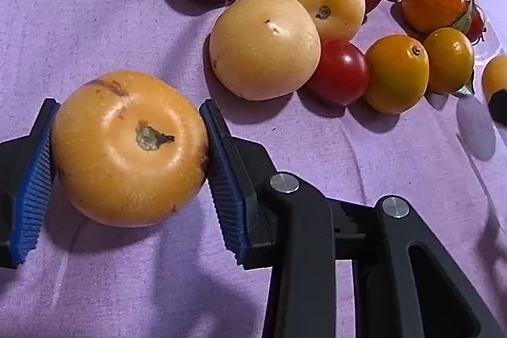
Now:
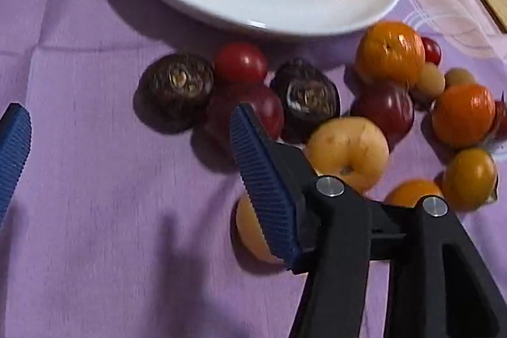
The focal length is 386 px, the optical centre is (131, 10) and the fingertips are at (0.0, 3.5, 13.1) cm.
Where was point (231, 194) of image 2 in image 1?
[202, 34]
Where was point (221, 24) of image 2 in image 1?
out of view
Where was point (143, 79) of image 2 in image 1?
out of view
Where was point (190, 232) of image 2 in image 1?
[159, 67]
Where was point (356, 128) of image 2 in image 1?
out of view
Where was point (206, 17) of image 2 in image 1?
out of view
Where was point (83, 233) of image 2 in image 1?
[38, 64]
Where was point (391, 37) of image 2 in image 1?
out of view
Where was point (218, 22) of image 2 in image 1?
out of view
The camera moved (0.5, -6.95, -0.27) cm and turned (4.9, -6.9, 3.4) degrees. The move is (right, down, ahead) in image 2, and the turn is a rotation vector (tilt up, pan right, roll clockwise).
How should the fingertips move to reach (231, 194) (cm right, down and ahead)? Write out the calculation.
In image 1: (202, 34)
Lens distortion: too large to triangulate
Depth by eye ≈ 17.5 cm
Right of the camera ≈ 5.1 cm
Down from the camera ≈ 9.3 cm
Offset = (right, down, depth) - fingertips = (5.1, 9.3, 17.5) - (0.0, 3.5, 13.1) = (5.1, 5.8, 4.4) cm
Between the fingers? no
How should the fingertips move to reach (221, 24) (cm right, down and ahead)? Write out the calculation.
In image 1: out of view, so can't triangulate
Depth by eye ≈ 22.9 cm
Right of the camera = (x - centre x) · depth / focal length = (221 - 131) · 22.9 / 386 = 5.3 cm
Down from the camera = (y - centre y) · depth / focal length = (24 - 10) · 22.9 / 386 = 0.8 cm
Offset = (right, down, depth) - fingertips = (5.3, 0.8, 22.9) - (0.0, 3.5, 13.1) = (5.3, -2.7, 9.8) cm
Between the fingers? no
